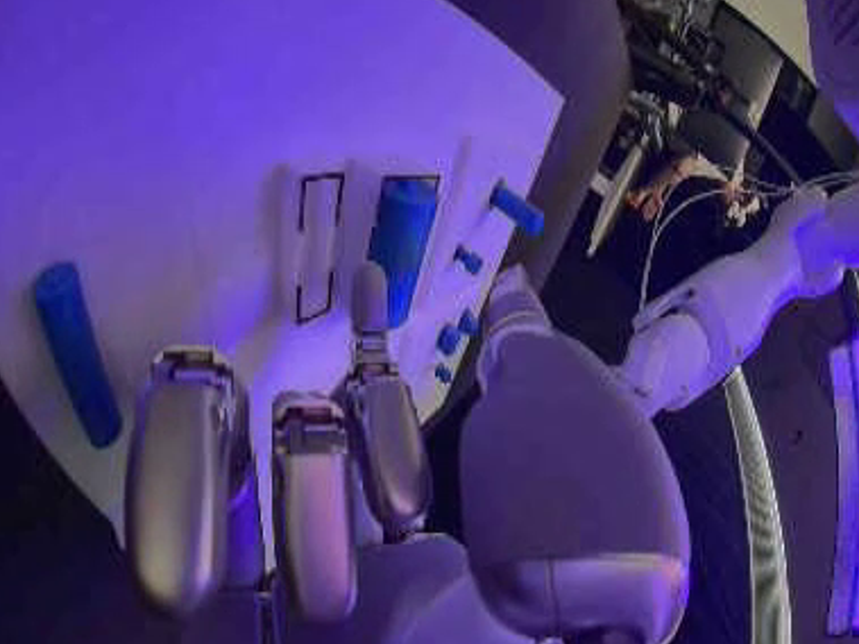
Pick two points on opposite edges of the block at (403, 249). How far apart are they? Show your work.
True size ≈ 2.6 cm
Endpoints: (370, 242), (425, 254)
Apparent size = sqrt((425 - 370)^2 + (254 - 242)^2) = 56 px
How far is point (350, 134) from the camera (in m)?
0.11
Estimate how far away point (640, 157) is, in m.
1.15
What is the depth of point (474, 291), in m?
0.32
